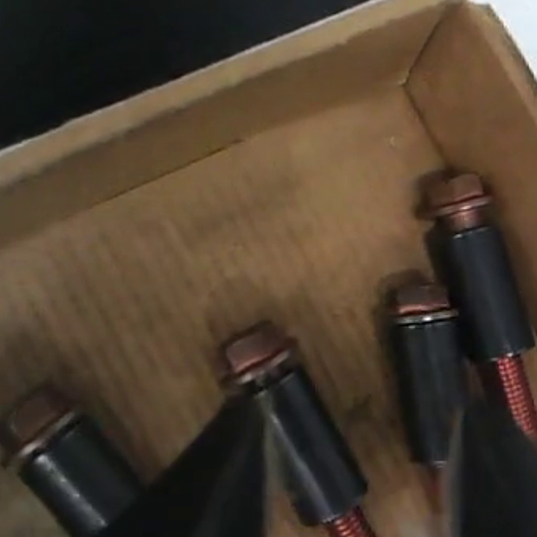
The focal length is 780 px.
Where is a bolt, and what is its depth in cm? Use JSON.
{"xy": [322, 476], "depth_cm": 17.5}
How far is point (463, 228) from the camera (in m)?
0.192
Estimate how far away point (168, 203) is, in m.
0.189
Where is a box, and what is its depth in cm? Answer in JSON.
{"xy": [89, 258], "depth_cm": 18.2}
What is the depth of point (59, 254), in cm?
18.1
